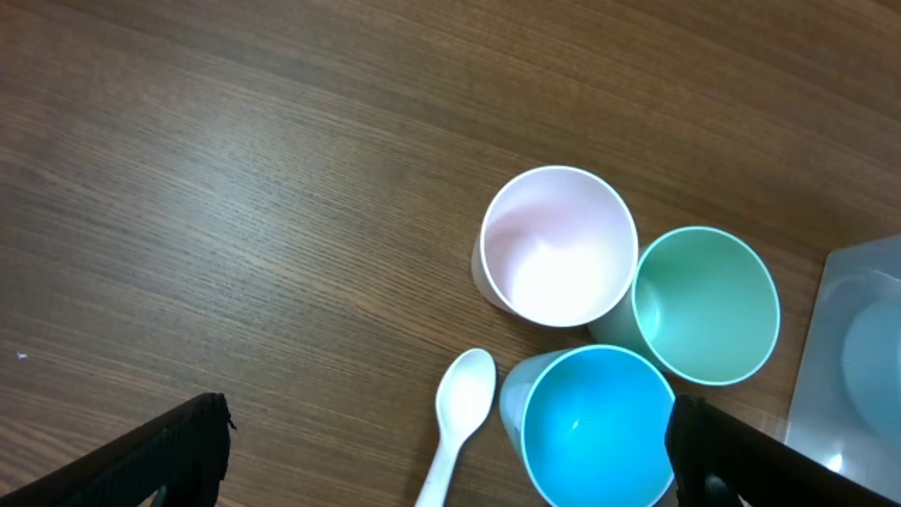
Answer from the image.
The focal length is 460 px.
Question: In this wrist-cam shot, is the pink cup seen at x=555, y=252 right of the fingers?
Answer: yes

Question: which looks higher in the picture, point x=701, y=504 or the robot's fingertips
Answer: the robot's fingertips

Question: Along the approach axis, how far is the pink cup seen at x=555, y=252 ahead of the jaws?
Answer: 18.9 cm

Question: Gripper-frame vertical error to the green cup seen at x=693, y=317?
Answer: down by 7.9 cm

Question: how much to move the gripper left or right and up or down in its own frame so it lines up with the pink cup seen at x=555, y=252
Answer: right by 6.6 cm and down by 5.4 cm

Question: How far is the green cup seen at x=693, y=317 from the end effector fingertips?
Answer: 22.4 cm

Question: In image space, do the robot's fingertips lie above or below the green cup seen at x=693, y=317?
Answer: below

